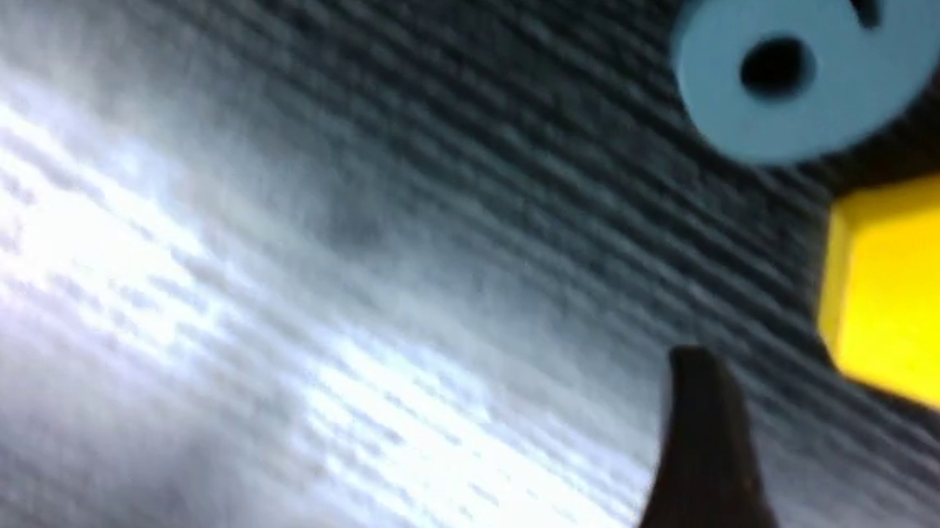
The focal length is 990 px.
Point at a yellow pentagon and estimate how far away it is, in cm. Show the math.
Position in the image: (935, 297)
Endpoints: (934, 176), (934, 407)
Size in pixels = 407 - 176 = 231 px
True size ~ 3.6 cm
Depth = focal length * true size / size in pixels = 990 * 3.6 / 231 = 15.4 cm
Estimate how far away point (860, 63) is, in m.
0.14
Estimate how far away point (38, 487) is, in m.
0.18
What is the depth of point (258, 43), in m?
0.15
